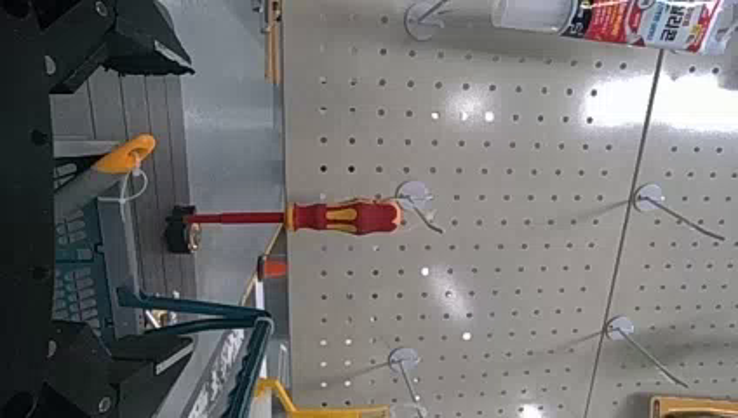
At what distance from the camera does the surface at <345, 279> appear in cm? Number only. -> 42.4
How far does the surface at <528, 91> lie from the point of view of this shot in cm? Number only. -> 39.5
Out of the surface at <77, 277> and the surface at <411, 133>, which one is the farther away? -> surface at <411, 133>
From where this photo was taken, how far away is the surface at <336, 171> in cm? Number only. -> 39.4
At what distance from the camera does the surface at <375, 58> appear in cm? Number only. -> 37.0
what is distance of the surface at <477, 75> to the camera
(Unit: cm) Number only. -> 38.5
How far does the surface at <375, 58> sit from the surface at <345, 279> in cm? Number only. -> 23.5
